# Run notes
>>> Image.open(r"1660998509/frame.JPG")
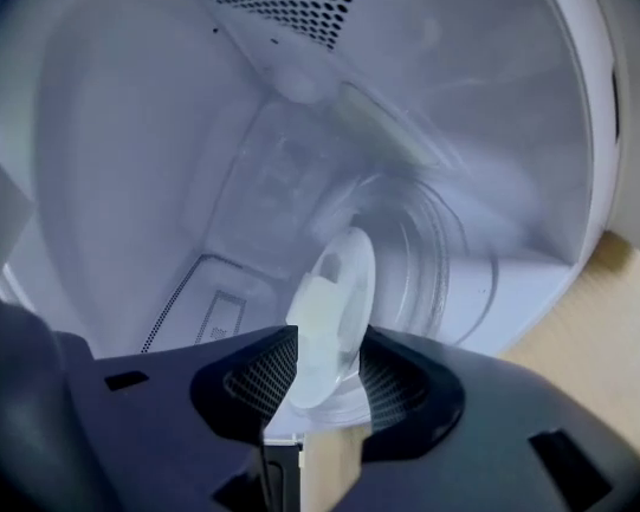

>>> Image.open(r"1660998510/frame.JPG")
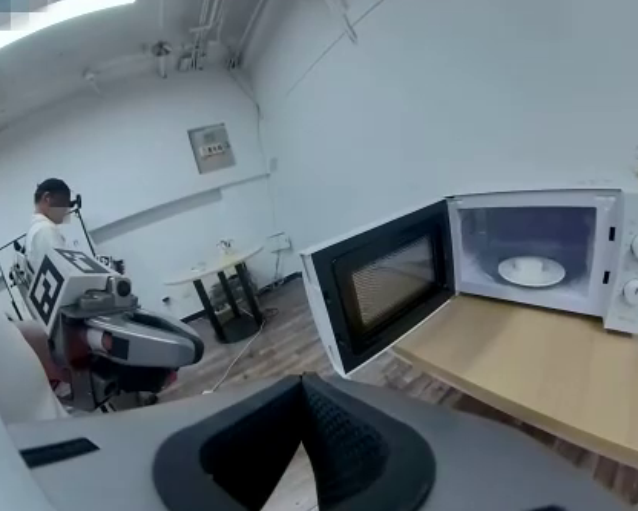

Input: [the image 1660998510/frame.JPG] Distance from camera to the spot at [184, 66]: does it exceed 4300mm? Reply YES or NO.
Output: NO.
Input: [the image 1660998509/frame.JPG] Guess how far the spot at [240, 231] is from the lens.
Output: 289mm.
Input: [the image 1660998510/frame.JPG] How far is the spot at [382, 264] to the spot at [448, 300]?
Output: 242mm.
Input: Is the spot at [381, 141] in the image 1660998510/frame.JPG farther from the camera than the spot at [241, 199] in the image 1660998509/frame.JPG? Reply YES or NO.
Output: YES.
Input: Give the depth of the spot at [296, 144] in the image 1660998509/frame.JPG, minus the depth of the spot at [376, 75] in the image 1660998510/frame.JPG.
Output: -982mm.
